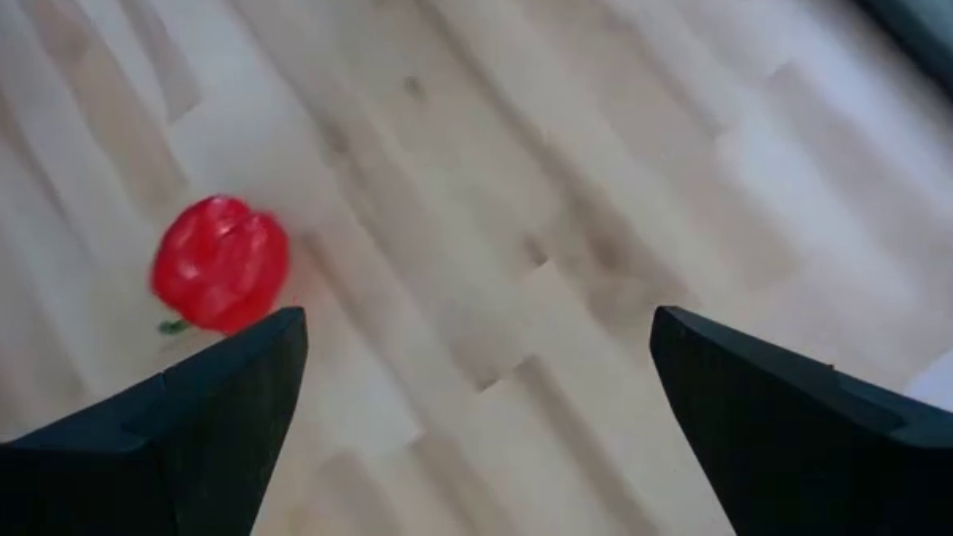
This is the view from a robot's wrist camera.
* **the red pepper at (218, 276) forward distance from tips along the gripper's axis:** 170 millimetres
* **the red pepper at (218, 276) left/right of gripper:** Left
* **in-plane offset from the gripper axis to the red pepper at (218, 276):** Left by 138 millimetres, down by 60 millimetres
